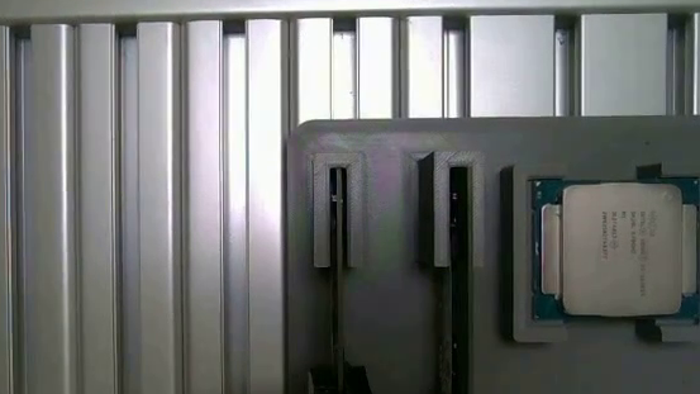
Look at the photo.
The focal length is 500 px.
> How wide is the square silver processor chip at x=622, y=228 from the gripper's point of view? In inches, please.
1.5 in
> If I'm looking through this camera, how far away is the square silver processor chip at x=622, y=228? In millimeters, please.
155 mm
